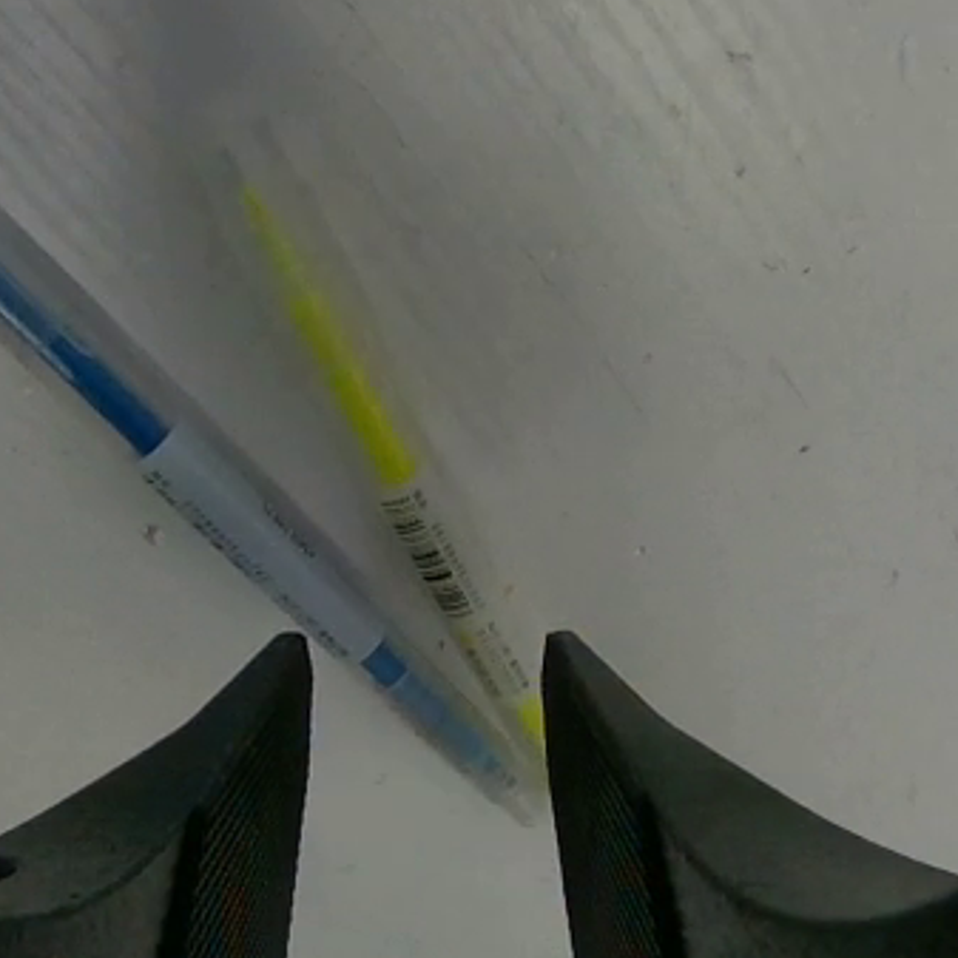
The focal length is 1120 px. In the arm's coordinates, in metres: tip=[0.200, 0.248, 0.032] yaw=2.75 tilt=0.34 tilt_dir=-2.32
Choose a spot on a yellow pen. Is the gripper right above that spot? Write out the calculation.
Yellow pen: pixel (362, 405)
Spot straight below the gripper: (407, 523)
Gap right in the image ≈ -0.006 m
Gap up in the image ≈ 0.020 m
Image right, in the arm's axes = (cos(yaw), sin(yaw)) = (cos(2.75), sin(2.75)) = (-0.924, 0.382)
Image up, in the arm's axes = (-sin(yaw), cos(yaw)) = (-0.382, -0.924)
Move = gap right × image right + gap up × image up = -0.006 × (-0.924, 0.382) + 0.020 × (-0.382, -0.924) = (-0.002, -0.021) m
New position = tip + move = (0.200, 0.248) + (-0.002, -0.021) = (0.198, 0.227) m
Distance to move = √((-0.002)² + (-0.021)²) = 0.021 m
Lined up (within 0.02 m)? 0.021 ≥ 0.02, so no
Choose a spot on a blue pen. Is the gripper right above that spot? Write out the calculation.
Blue pen: pixel (117, 405)
Spot straight below the gripper: (407, 523)
Gap right in the image ≈ -0.041 m
Gap up in the image ≈ 0.022 m
Image right, in the arm's axes = (cos(yaw), sin(yaw)) = (cos(2.75), sin(2.75)) = (-0.924, 0.382)
Image up, in the arm's axes = (-sin(yaw), cos(yaw)) = (-0.382, -0.924)
Move = gap right × image right + gap up × image up = -0.041 × (-0.924, 0.382) + 0.022 × (-0.382, -0.924) = (0.029, -0.036) m
New position = tip + move = (0.200, 0.248) + (0.029, -0.036) = (0.229, 0.212) m
Distance to move = √(0.029² + (-0.036)²) = 0.046 m
Lined up (within 0.02 m)? 0.046 ≥ 0.02, so no
